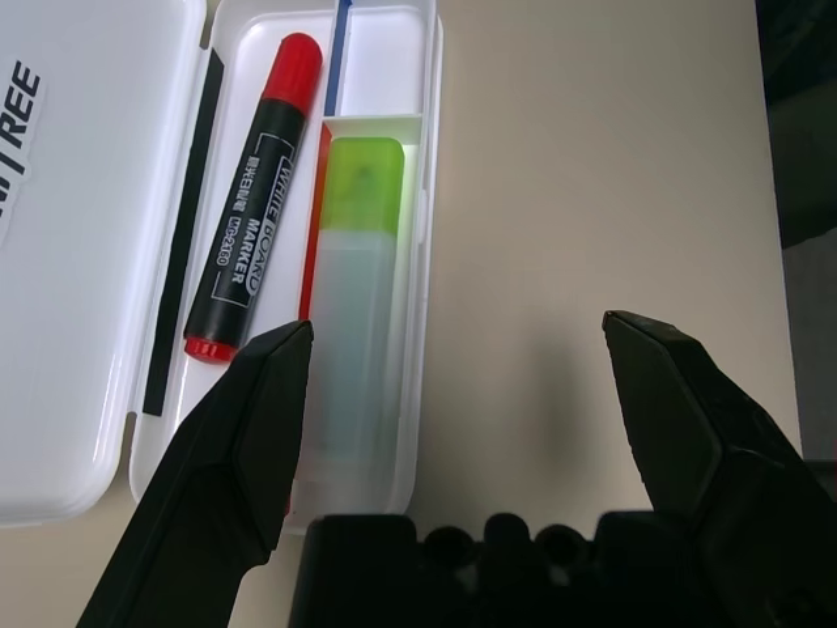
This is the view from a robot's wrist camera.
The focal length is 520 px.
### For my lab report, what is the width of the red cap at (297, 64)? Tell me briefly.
The estimated width of the red cap at (297, 64) is 1.6 cm.

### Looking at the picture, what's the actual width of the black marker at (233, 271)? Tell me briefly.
Side to side, the width of the black marker at (233, 271) is about 1.7 cm.

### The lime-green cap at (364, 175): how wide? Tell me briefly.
The physical width of the lime-green cap at (364, 175) comes out to 2.6 cm.

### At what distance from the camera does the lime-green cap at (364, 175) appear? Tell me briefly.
In camera coordinates, the lime-green cap at (364, 175) has a depth of 17.3 cm.

